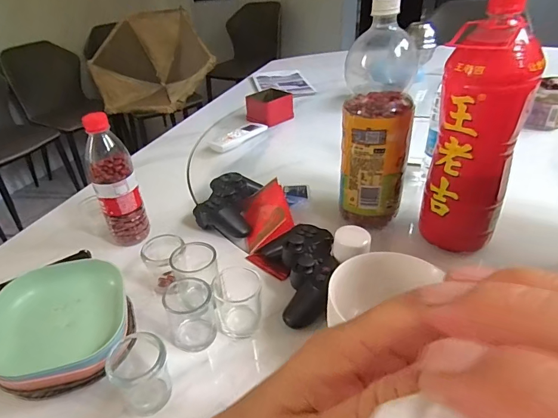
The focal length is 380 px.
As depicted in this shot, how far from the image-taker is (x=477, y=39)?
16.49 inches

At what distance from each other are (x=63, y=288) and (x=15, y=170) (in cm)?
235.9

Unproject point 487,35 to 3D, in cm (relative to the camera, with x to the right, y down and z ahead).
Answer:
(20.5, -17.4, 41.0)

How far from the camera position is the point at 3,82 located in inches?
82.37

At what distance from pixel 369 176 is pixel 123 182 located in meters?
0.34

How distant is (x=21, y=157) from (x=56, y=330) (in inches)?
86.85

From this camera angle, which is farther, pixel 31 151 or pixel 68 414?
pixel 31 151

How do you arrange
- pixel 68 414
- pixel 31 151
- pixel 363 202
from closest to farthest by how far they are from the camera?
1. pixel 68 414
2. pixel 363 202
3. pixel 31 151

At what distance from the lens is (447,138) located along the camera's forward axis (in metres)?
0.48

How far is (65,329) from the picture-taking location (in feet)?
1.30

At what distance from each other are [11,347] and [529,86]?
59.3 cm

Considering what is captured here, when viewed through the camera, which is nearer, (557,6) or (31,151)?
(557,6)

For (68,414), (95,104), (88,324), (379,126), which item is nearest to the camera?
(68,414)

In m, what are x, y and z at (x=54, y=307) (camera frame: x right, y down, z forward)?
(-0.261, 0.115, 0.414)

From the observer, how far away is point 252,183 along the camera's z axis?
0.65 m

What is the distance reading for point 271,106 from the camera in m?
0.95

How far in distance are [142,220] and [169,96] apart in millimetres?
1969

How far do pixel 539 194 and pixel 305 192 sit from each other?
0.37 m

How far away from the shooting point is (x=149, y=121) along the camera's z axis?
228.3 cm

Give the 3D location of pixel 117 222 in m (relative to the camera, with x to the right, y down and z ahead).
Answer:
(-0.241, 0.020, 0.543)

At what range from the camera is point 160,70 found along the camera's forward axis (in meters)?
2.35

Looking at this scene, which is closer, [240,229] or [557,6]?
[240,229]

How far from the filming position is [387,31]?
0.46m
